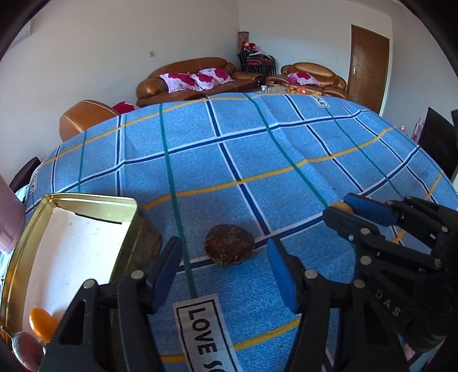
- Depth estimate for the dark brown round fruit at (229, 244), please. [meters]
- 0.129 meters.
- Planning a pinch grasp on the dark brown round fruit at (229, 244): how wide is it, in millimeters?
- 39 millimeters.
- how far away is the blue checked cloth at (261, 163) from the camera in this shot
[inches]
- 8.7 inches.
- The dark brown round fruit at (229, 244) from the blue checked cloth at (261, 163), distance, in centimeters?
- 12.9 centimeters.
